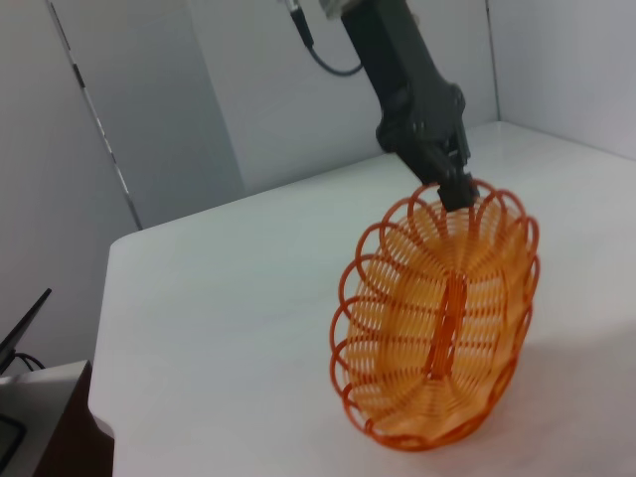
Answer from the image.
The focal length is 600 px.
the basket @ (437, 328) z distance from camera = 41 centimeters
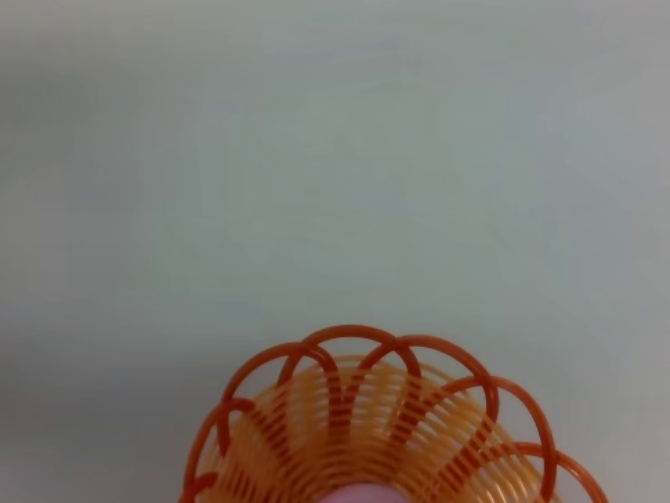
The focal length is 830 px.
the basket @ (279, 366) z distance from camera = 27 centimeters
